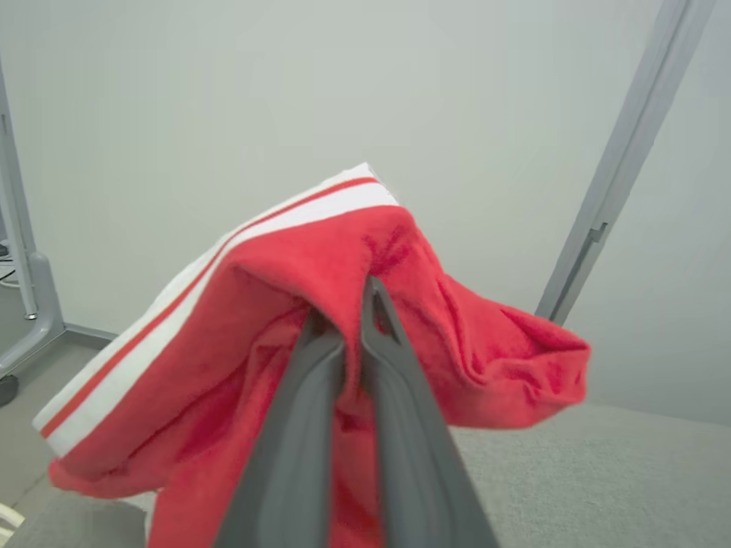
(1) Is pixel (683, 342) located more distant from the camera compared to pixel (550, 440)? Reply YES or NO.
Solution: YES
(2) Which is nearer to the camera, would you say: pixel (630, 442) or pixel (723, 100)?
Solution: pixel (630, 442)
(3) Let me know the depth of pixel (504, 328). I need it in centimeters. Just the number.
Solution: 12.7
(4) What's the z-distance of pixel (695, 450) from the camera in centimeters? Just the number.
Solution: 37.8
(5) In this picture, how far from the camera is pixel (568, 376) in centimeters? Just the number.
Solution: 12.6
